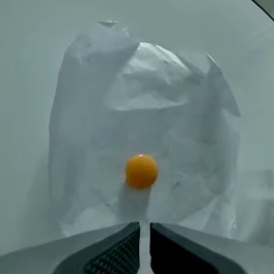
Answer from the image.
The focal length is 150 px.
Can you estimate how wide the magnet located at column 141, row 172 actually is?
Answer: 29 millimetres wide.
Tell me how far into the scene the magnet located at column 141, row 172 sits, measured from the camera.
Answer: The magnet located at column 141, row 172 sits about 132 millimetres away.
